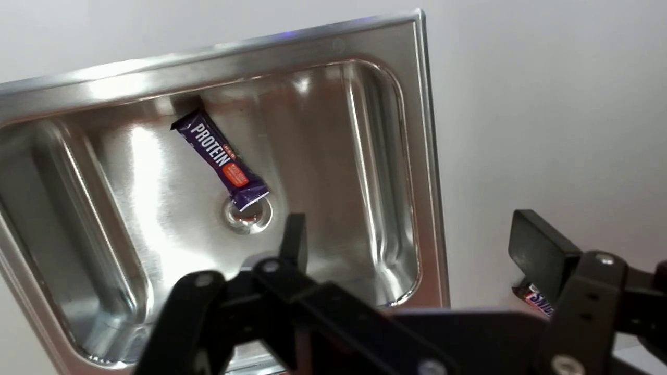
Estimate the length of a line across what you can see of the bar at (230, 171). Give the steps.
Real size: about 13.9 cm
Endpoints: (185, 116), (255, 202)
Size in the image = sqrt((255 - 185)^2 + (202 - 116)^2) = 111 px
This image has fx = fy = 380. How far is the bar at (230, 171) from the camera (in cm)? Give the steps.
Depth = focal length * real size / size in the image = 380 * 13.9 / 111 = 47.6 cm
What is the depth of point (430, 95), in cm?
39.1
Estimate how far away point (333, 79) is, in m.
0.478
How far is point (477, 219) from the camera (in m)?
0.457
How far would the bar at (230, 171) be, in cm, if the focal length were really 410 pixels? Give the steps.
Depth = focal length * real size / size in the image = 410 * 13.9 / 111 = 51.3 cm
